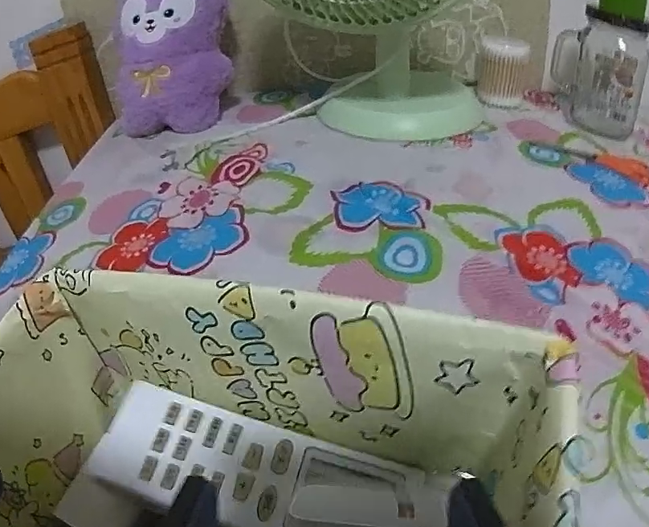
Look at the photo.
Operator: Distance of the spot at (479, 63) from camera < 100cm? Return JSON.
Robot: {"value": true}
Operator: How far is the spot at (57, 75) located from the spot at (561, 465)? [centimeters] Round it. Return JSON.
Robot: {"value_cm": 64}
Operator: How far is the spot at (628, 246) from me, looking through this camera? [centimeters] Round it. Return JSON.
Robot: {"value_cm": 32}
